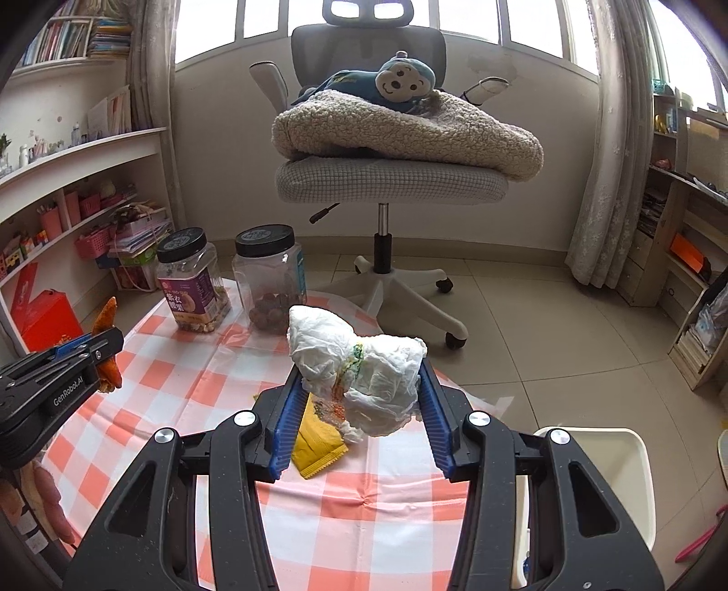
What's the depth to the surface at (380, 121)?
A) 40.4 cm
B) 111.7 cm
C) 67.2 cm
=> A)
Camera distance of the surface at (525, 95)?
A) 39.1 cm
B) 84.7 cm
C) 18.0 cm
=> B)
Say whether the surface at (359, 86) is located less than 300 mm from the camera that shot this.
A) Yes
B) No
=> B)
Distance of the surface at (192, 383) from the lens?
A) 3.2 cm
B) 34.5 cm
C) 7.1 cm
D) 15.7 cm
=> B)
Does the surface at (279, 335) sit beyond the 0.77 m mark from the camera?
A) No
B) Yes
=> A)
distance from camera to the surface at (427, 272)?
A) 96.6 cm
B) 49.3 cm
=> A)
